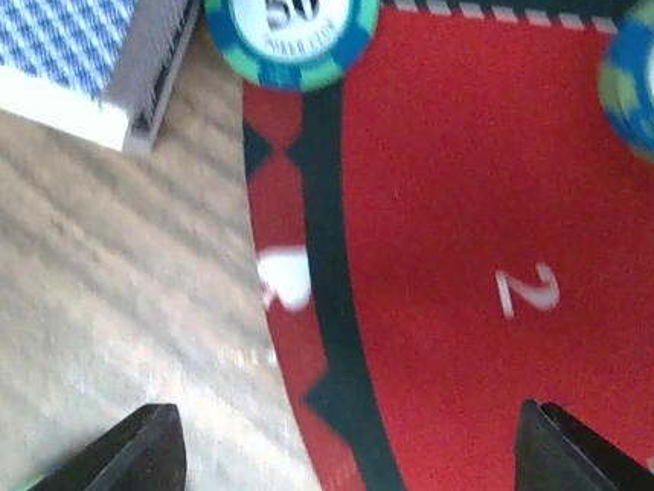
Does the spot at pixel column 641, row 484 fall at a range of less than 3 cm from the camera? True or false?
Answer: false
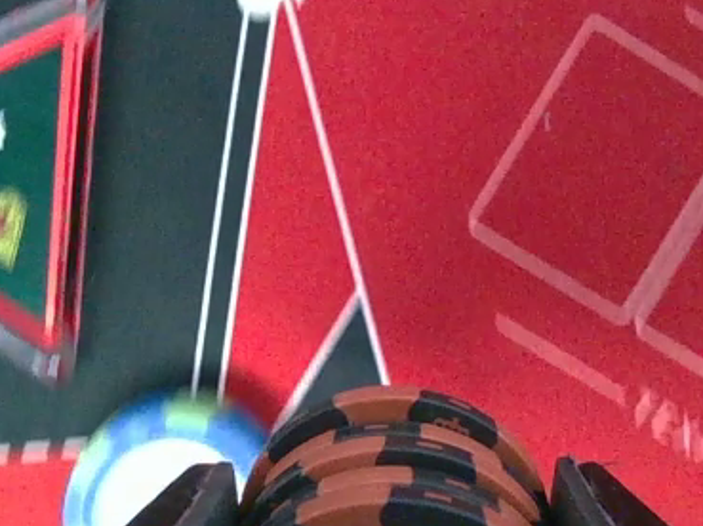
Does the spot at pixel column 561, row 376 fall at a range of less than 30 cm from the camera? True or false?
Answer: true
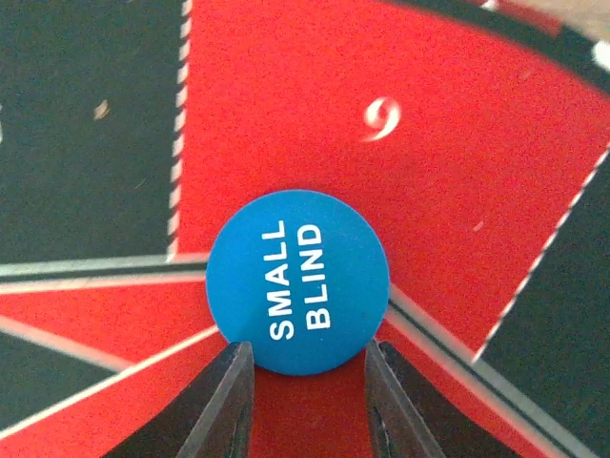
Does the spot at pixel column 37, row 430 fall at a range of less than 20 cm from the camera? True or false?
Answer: true
